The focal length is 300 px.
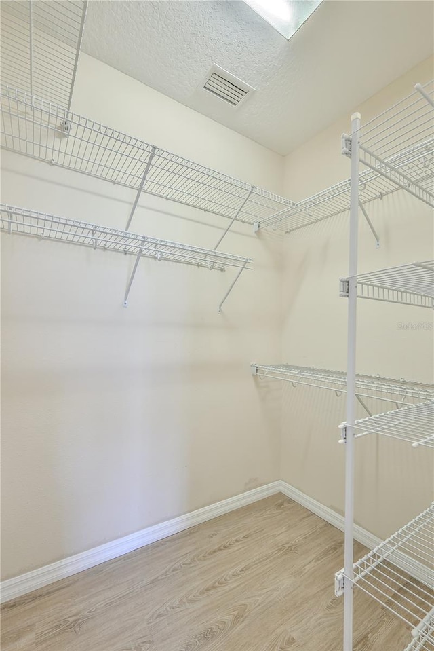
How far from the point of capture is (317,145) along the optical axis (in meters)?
1.98

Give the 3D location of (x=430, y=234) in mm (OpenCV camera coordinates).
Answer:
(1020, -434, 1421)

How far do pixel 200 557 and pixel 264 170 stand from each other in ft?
7.89

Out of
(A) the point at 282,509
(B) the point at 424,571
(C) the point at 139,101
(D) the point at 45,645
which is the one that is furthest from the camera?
(A) the point at 282,509

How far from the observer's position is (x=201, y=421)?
1.80 metres

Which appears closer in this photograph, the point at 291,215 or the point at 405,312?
the point at 405,312

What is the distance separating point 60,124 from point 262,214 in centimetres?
125

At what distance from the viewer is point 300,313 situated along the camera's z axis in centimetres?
207

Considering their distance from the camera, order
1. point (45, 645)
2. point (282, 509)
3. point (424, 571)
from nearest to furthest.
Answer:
point (45, 645) < point (424, 571) < point (282, 509)

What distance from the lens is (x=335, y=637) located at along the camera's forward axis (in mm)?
1118

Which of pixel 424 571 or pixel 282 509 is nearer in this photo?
pixel 424 571

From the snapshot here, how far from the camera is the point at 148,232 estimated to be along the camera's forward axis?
1634mm

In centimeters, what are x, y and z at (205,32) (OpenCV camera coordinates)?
(-5, -133, 136)

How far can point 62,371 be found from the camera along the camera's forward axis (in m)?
1.38

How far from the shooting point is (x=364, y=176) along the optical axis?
1459mm

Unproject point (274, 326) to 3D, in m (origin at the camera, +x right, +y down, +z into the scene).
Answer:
(0.42, 0.01, 2.17)

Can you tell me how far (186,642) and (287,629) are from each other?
390 mm

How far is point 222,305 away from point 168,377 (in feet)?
1.87

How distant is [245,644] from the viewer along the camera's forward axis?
3.61 feet

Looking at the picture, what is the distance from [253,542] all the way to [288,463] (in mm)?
619

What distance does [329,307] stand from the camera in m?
1.87

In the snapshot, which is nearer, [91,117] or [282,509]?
[91,117]

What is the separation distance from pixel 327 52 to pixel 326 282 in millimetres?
1150
